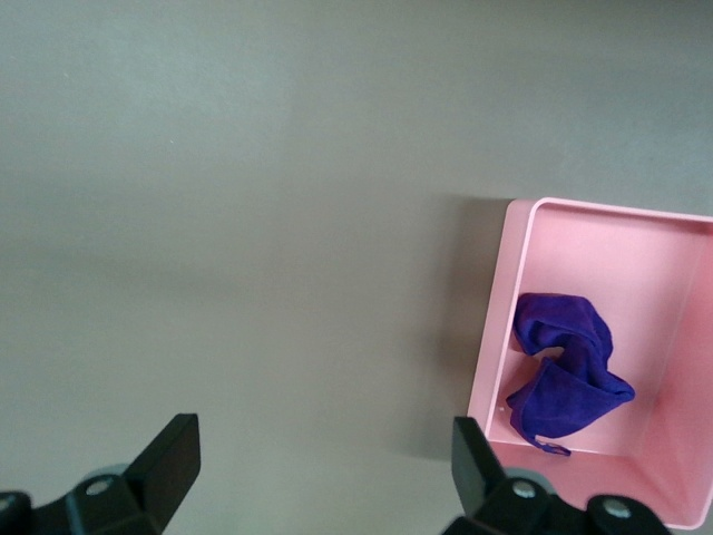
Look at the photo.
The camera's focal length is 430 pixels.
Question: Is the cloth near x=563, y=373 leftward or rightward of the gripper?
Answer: Right.

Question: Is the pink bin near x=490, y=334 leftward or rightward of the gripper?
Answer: Right.

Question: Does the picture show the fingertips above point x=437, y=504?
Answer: Yes.

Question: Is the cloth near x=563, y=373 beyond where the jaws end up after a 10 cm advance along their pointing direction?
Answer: Yes.

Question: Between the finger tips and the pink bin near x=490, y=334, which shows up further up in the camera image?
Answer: The pink bin near x=490, y=334.

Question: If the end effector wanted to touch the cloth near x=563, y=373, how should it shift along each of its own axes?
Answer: Right: 23.5 cm, then down: 8.9 cm, then forward: 29.2 cm.

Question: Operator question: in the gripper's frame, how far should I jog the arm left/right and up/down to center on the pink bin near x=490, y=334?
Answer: Right: 15.9 cm, then down: 4.9 cm.

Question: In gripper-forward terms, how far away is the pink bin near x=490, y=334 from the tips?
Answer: About 30.7 cm.

